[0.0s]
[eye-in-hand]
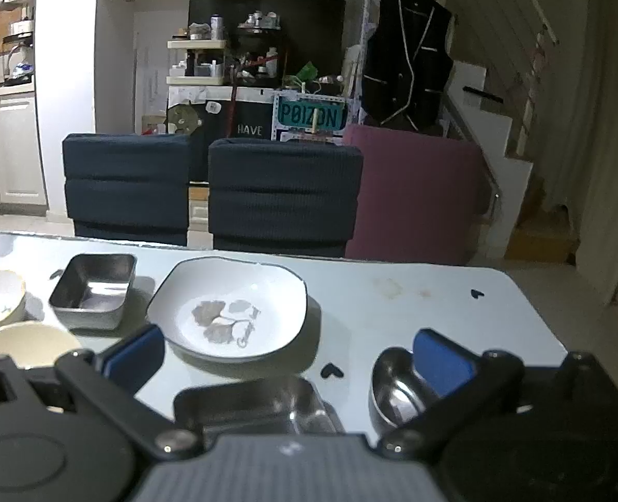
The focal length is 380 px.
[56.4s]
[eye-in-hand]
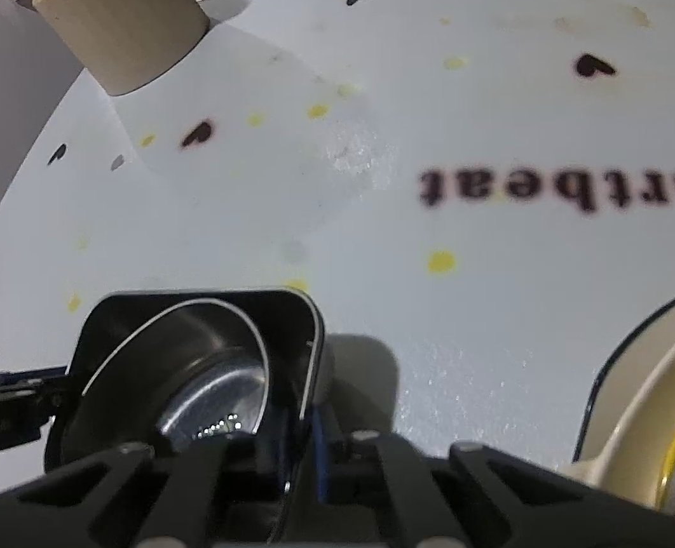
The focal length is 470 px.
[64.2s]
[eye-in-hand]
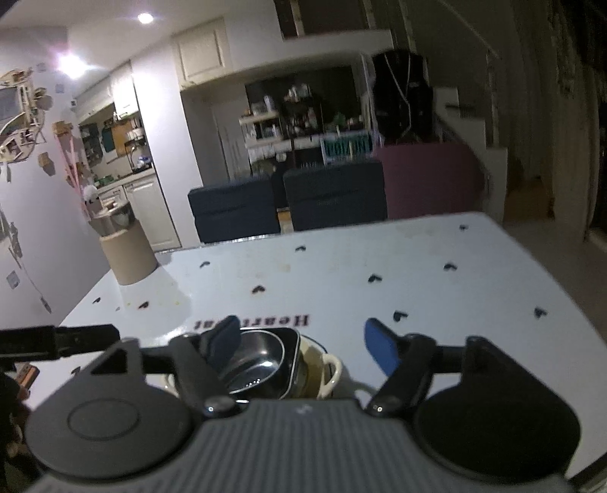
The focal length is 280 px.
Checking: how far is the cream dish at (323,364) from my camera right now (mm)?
I'd estimate 294 mm.
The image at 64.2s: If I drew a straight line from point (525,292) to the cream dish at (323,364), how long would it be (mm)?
The distance is about 391 mm.
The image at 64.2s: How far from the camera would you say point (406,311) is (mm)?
I'd estimate 432 mm.
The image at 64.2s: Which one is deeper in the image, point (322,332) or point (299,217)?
It would be point (299,217).
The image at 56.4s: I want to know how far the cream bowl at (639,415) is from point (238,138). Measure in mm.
~303 mm
